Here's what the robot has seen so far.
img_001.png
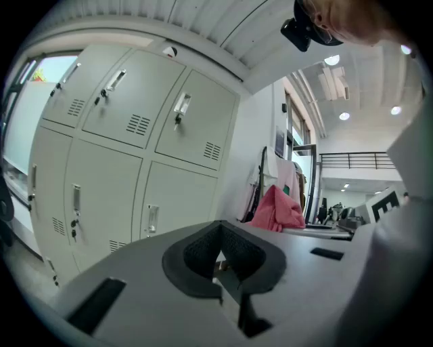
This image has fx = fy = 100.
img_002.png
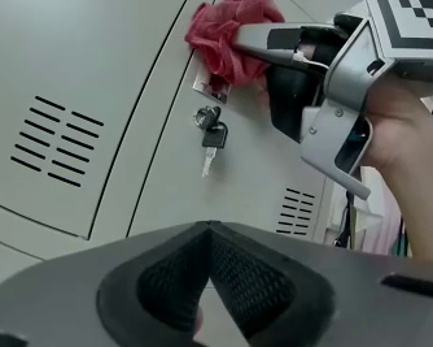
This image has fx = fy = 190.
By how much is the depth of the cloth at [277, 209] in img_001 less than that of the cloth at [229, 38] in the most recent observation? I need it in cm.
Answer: 2.3 cm
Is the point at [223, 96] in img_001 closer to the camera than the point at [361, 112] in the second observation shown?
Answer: no
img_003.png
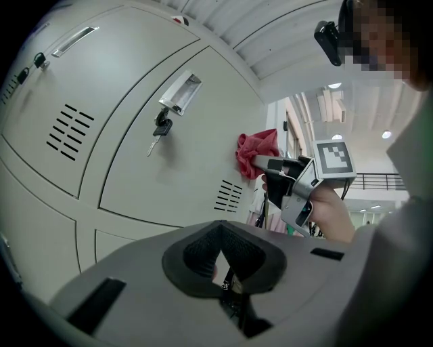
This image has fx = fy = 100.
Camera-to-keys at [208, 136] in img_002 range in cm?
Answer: 17.7 cm
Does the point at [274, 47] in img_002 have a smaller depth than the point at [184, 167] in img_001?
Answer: yes
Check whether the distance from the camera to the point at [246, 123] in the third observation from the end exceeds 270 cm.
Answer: no
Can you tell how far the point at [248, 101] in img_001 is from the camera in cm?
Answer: 115.4 cm
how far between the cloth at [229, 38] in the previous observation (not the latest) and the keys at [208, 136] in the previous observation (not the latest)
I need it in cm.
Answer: 10.0 cm
